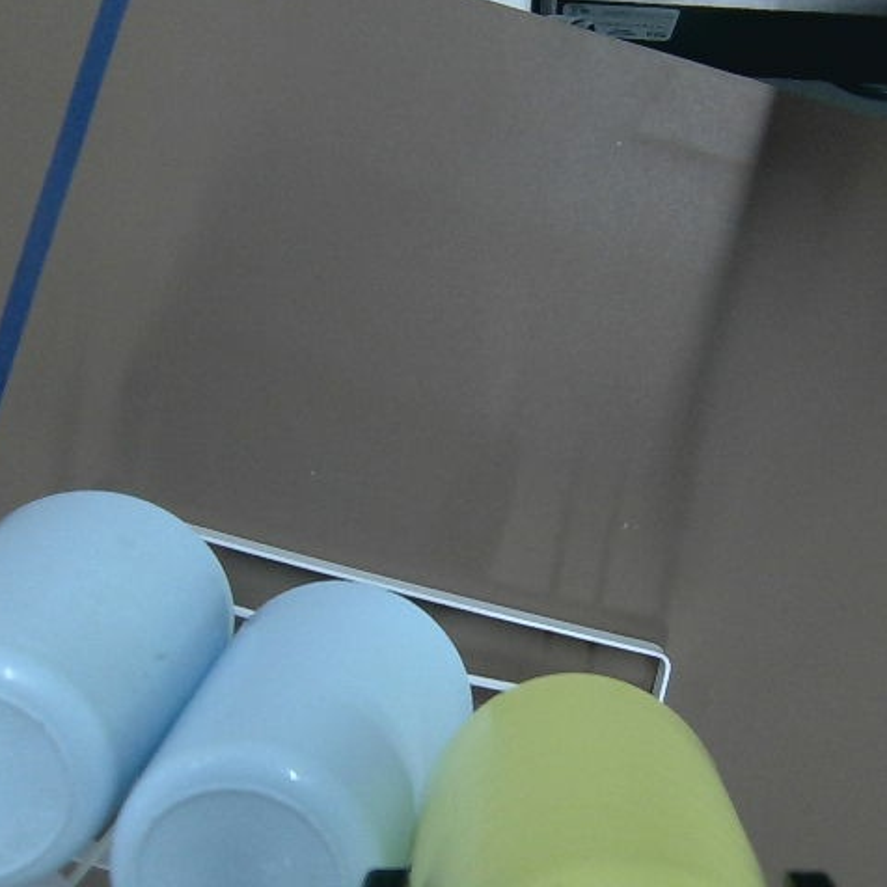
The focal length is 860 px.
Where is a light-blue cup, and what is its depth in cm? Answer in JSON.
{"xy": [79, 627], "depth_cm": 18.6}
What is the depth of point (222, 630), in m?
0.227
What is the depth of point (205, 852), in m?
0.172
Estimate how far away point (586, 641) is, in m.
0.330
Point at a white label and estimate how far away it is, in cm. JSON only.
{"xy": [641, 25], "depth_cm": 38.1}
